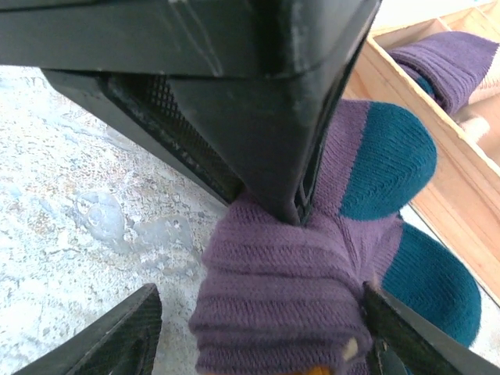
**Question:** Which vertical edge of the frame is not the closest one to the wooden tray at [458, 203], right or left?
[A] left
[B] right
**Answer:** A

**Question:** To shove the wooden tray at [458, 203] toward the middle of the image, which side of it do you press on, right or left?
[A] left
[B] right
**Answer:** B

